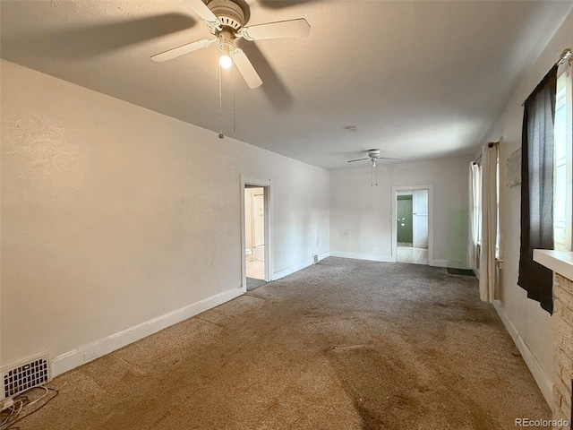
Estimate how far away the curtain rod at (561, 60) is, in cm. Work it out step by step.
Edge pixels: (571, 49), (524, 107)
Real span ≈ 41.8 cm
Span in pixels = √((571 - 524)² + (107 - 49)²) = 75 px
Focal length ≈ 250 px
Depth = focal length · real span / span in pixels = 250 · 41.8 / 75 = 139.3 cm
